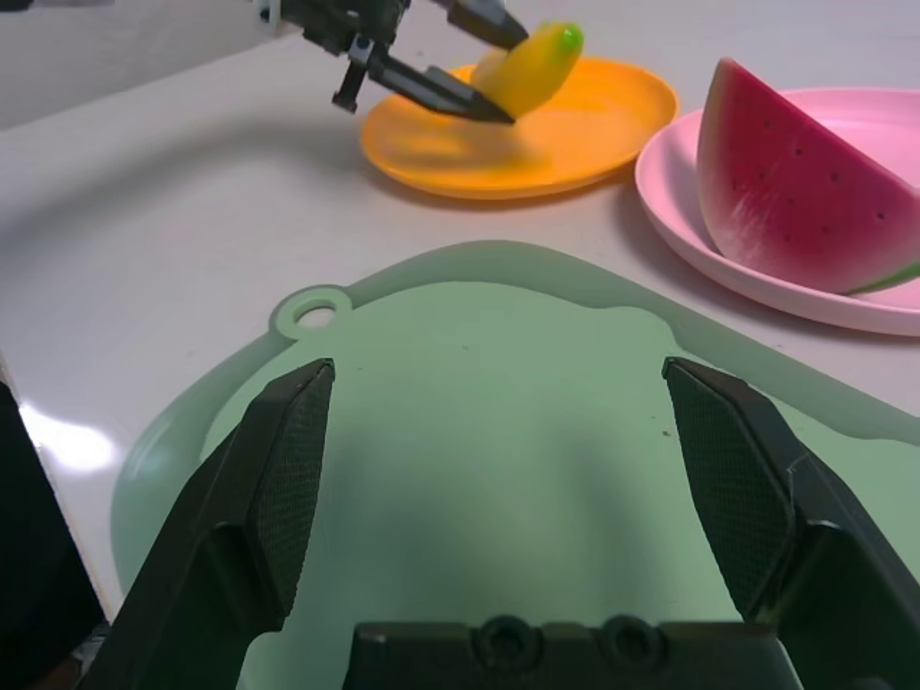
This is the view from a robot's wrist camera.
[request] A crop window starts centred on the image; to move it farther from the watermelon wedge, should it slide left or right?
[reply] left
[request] In 'from the camera, the watermelon wedge is on the ___ of the yellow banana', which option is incorrect, right or left?
[reply] left
[request] If you index the photo as a matrix with rows counted from the top, does the watermelon wedge sit in a later row than the yellow banana?
[reply] yes
